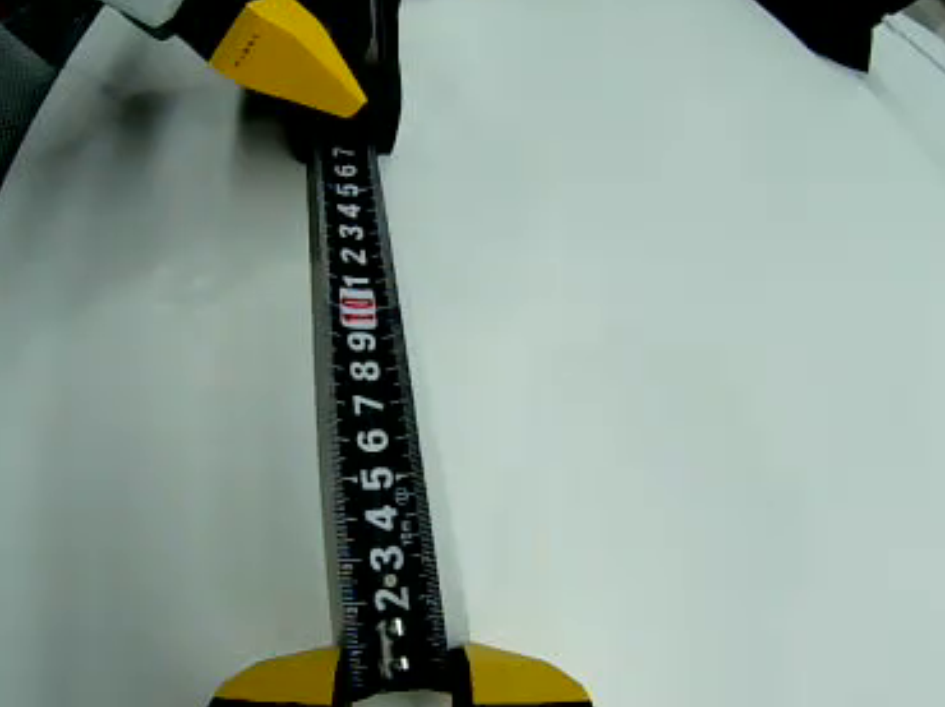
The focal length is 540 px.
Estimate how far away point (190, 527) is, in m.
0.140
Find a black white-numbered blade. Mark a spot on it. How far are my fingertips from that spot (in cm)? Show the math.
Where the fingertips would meet: pixel (419, 626), depth ≈ 12.5 cm
Black white-numbered blade: pixel (379, 521), depth ≈ 11.9 cm
Ahead = object depth - fingertip depth = 11.9 - 12.5 = -0.6 cm
Right of the fingertips ≈ -0.9 cm
Down from the fingertips ≈ -3.0 cm
Straight-line distance = √(ahead² + right² + down²) = √((-0.6)² + (-0.9)² + (-3.0)²) = 3.2 cm
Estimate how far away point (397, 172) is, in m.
0.190
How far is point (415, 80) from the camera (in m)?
0.214
